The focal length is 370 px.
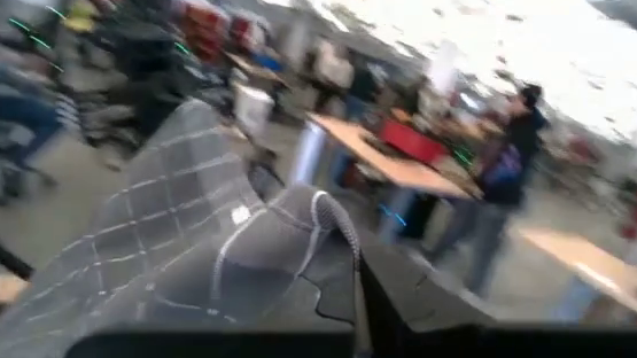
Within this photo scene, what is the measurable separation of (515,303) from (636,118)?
2.674 metres

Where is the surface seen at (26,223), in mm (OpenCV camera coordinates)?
(-1564, 237, 1920)

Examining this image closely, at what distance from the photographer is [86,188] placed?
240.6 cm

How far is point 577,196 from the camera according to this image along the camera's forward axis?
14.595 feet

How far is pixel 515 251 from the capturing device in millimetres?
4191

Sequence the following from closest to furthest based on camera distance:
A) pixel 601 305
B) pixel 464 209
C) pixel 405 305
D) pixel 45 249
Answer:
1. pixel 405 305
2. pixel 45 249
3. pixel 601 305
4. pixel 464 209

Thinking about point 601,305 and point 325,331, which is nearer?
point 325,331

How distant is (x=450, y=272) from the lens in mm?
3266

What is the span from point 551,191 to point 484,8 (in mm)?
2309

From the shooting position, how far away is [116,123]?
0.383 meters

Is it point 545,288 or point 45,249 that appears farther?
point 545,288

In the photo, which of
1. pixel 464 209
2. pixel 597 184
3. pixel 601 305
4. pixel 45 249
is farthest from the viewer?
pixel 597 184

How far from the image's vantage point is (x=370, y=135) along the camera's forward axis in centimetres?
350.8

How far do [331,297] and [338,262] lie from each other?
1.5cm

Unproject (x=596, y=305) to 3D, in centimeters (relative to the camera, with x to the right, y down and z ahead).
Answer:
(188.6, 86.3, 252.2)

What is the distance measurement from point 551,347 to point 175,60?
0.463 m

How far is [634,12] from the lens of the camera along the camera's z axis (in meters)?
3.259

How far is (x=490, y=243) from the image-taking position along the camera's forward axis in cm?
318.9

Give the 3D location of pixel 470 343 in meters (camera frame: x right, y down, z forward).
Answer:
(0.016, 0.018, 0.040)

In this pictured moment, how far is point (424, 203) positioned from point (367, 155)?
2.716 ft

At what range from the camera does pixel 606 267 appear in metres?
2.216

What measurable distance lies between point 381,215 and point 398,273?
3.674 meters

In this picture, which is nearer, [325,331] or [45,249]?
[325,331]
